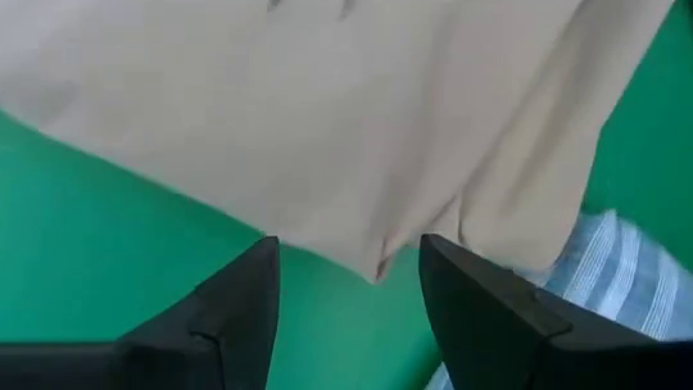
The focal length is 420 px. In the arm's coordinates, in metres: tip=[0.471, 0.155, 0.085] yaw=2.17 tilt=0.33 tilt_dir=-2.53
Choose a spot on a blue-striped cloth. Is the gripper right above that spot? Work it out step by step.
Blue-striped cloth: pixel (617, 275)
Where the gripper would land: (331, 228)
Error right in the image ≈ 0.121 m
Error up in the image ≈ -0.017 m
Image right, in the arm's axes = (cos(yaw), sin(yaw)) = (cos(2.17), sin(2.17)) = (-0.564, 0.826)
Image up, in the arm's axes = (-sin(yaw), cos(yaw)) = (-0.826, -0.564)
Move = error right × image right + error up × image up = 0.121 × (-0.564, 0.826) + (-0.017) × (-0.826, -0.564) = (-0.054, 0.110) m
Target = tip + move = (0.471, 0.155) + (-0.054, 0.110) = (0.417, 0.265) m
Distance to move = √((-0.054)² + 0.110²) = 0.123 m
Lined up (within 0.02 m)? 0.123 ≥ 0.02, so no
